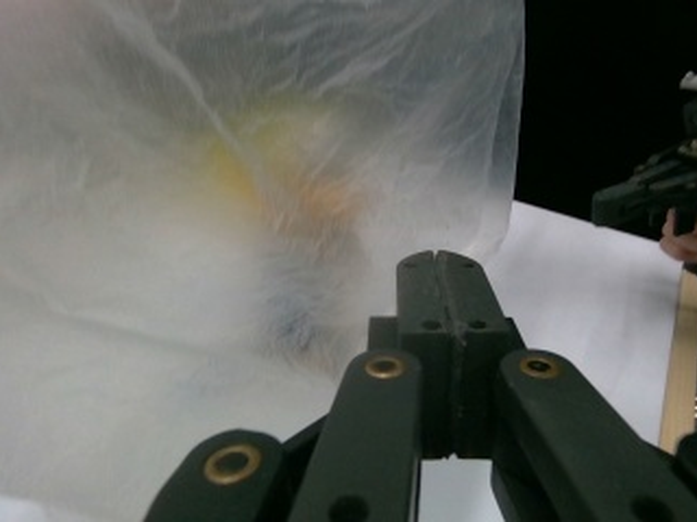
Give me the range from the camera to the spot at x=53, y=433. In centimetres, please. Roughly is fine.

Somewhere near 29 cm.

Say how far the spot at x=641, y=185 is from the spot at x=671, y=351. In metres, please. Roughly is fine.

The distance is about 0.14 m.

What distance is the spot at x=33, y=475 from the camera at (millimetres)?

Roughly 267 mm from the viewpoint.

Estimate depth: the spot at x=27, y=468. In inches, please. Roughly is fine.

Looks like 11 in.

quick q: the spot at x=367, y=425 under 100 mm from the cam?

Yes.

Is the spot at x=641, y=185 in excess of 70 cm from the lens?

No.

